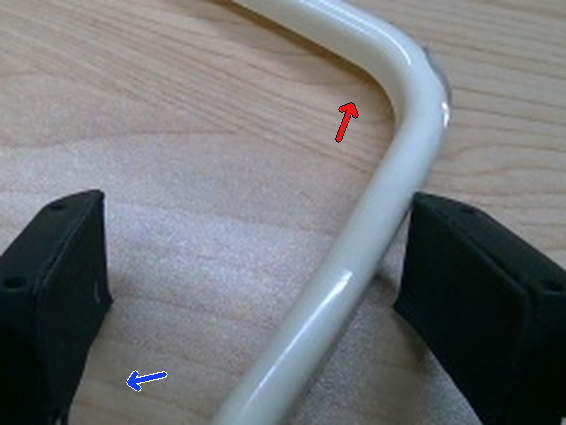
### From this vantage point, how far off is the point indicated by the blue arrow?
It's roughly 0.096 metres from the lens.

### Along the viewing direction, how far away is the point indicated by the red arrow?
Estimated at 0.135 metres.

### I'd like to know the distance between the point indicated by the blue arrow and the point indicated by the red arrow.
Looks like 0.084 metres.

